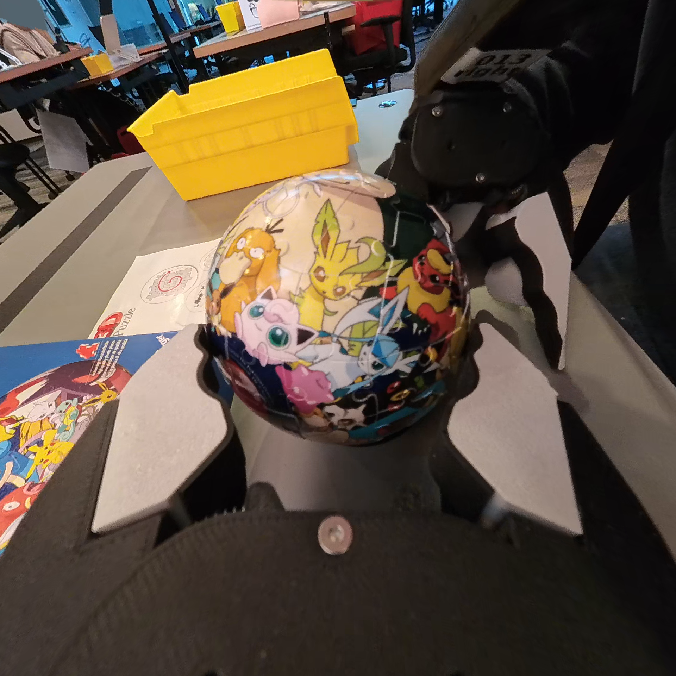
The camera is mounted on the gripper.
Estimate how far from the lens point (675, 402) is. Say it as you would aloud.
One hundred fifty-nine millimetres.
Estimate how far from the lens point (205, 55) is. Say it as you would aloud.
One thousand three hundred twenty-eight millimetres.
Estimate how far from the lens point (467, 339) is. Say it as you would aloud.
One hundred twenty millimetres.
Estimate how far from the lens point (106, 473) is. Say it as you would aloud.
Sixty-two millimetres.
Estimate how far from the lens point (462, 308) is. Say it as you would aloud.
One hundred six millimetres.
